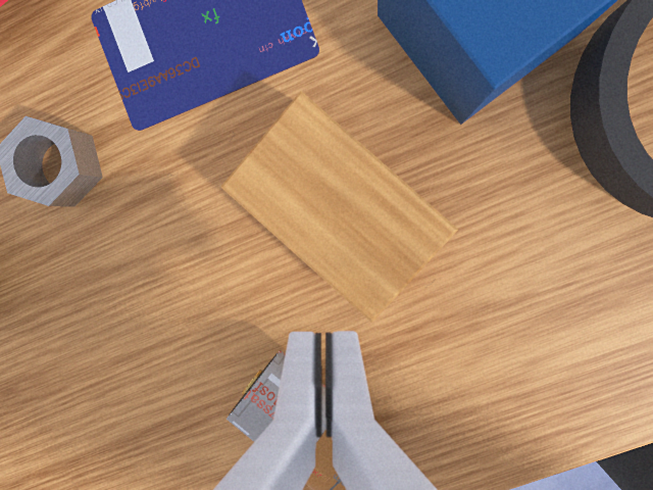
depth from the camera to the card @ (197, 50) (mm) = 198
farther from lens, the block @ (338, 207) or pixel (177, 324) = pixel (177, 324)
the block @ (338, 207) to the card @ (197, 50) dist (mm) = 96
